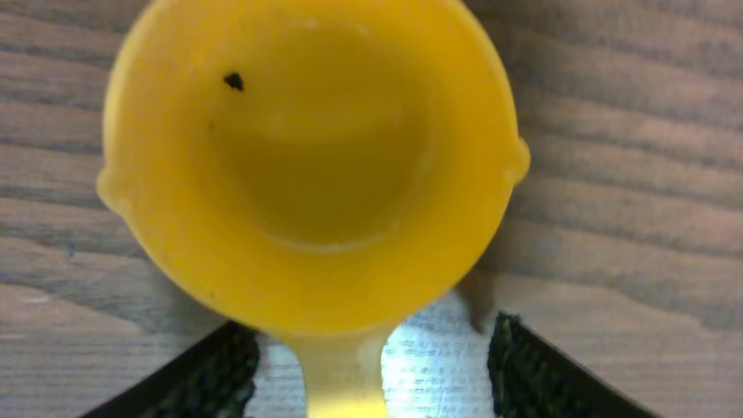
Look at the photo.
Q1. Can you see if the yellow scoop @ (x=318, y=155) is left of the fingertips?
A1. yes

Q2. Going 3.3 centimeters along the direction the fingers point: short of the yellow scoop @ (x=318, y=155) still?
A2. no

Q3. In the tool frame, what's the up-or-down component of the offset to the yellow scoop @ (x=318, y=155) from the tool axis?
A3. Jog 4.5 centimeters up.

